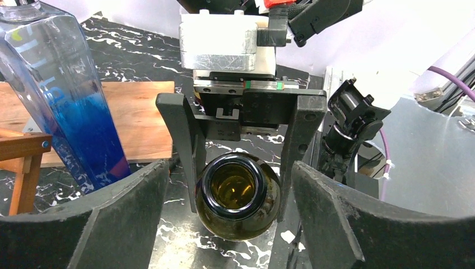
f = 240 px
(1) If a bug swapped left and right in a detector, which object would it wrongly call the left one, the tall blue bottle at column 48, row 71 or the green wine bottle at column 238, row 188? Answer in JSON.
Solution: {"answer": "the green wine bottle"}
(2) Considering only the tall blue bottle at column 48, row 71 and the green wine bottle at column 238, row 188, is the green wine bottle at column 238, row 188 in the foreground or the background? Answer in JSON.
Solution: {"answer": "the foreground"}
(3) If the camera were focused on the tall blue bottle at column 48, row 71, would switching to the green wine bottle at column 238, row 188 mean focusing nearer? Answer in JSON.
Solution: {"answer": "yes"}
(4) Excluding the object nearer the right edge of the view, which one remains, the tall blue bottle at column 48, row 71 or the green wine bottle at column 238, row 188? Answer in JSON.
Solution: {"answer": "the tall blue bottle"}
